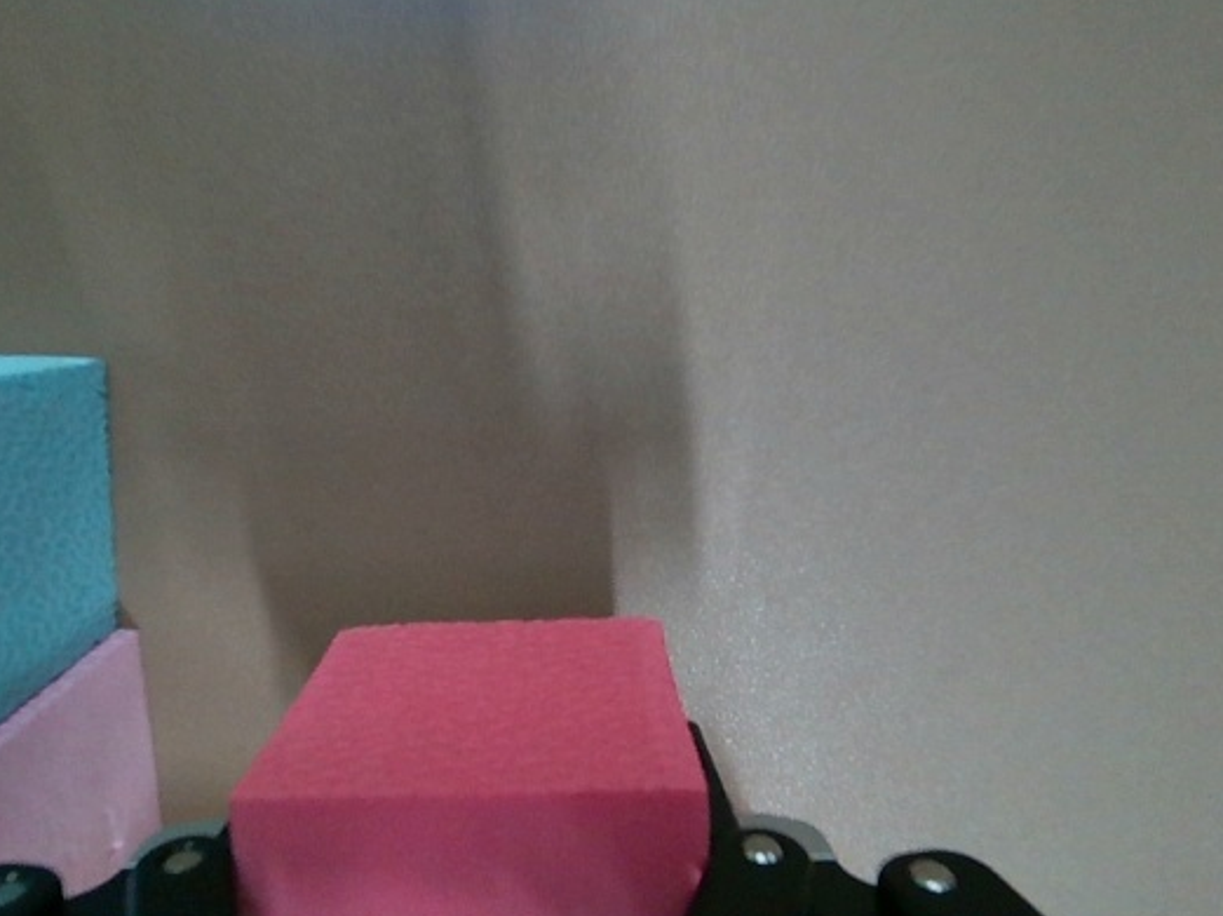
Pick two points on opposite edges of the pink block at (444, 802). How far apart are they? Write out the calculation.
Physical size ≈ 5.7 cm
Edge pixels: (233, 802), (705, 802)
Size in the image = 705 - 233 = 472 px
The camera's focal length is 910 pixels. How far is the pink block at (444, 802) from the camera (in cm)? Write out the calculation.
Depth = focal length · physical size / size in the image = 910 · 5.7 / 472 = 11.0 cm
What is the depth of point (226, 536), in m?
0.194
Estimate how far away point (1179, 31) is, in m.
0.181
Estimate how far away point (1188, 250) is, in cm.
18.7
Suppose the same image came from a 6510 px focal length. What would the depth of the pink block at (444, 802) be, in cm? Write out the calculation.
Depth = focal length · physical size / size in the image = 6510 · 5.7 / 472 = 78.6 cm
